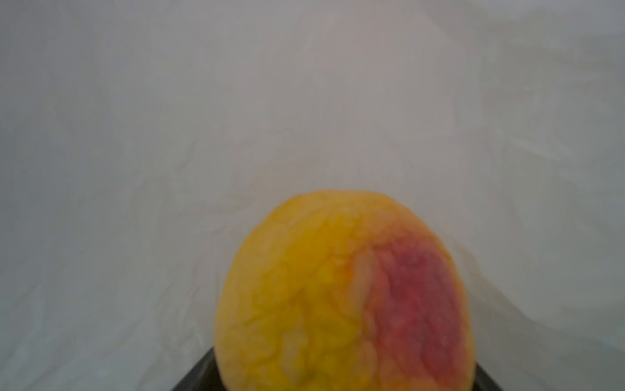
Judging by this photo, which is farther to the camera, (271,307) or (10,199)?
(10,199)

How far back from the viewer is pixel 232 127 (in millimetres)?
163

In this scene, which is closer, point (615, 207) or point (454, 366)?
point (454, 366)

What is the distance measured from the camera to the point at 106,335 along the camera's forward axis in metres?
0.120

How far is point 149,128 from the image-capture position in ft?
0.546

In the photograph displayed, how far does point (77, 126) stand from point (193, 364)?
0.441 ft

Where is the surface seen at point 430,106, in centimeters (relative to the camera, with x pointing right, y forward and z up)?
(6.3, 15.5, 4.4)

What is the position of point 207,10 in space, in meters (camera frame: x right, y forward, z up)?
(-0.064, 0.189, 0.107)

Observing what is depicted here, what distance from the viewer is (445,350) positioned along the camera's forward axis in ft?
0.239

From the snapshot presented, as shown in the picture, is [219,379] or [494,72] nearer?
[219,379]

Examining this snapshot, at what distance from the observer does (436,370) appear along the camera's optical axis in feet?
0.228

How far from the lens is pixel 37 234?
14.7 cm

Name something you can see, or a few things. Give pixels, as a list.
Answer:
- yellow-red fruit (341, 315)

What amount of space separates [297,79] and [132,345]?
0.135 metres

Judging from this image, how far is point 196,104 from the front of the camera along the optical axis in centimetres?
16.9

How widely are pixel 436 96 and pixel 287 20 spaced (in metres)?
0.098

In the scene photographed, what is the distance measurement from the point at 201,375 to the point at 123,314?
6.2 cm

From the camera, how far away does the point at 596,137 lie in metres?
0.136
